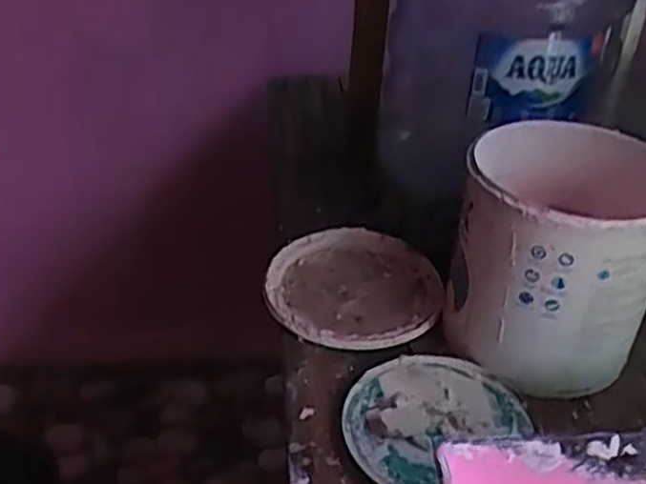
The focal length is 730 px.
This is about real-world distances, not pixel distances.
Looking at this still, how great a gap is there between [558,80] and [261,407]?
98.5 centimetres

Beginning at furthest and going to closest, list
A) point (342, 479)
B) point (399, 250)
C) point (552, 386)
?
point (399, 250), point (552, 386), point (342, 479)

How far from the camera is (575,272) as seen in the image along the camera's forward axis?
0.56 metres

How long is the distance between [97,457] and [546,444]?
99.4 cm

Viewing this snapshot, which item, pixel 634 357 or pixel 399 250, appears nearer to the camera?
pixel 634 357

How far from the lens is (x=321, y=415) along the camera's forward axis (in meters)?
0.60

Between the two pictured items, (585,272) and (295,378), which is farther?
(295,378)

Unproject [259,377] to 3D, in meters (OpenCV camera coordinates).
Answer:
(-0.125, 0.267, 1.435)

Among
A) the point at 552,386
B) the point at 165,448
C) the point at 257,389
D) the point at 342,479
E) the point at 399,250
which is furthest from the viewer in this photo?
the point at 257,389

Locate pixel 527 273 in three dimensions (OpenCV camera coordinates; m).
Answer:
(0.159, 0.025, 0.571)

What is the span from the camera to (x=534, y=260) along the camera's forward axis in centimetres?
56.3

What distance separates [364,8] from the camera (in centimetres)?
87.1

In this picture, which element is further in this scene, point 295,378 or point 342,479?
point 295,378

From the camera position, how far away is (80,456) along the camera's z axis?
1297 millimetres

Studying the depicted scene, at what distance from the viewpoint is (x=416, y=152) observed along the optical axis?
958 millimetres

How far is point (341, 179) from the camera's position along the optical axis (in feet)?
3.44

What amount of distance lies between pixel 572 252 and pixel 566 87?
0.27 meters

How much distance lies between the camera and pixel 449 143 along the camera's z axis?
0.96 metres

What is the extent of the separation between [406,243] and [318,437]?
0.887 feet

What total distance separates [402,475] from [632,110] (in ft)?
2.13

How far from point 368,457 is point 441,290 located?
0.22m

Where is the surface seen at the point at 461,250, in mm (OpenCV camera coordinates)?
(120, 7, 636)

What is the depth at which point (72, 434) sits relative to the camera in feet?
4.38
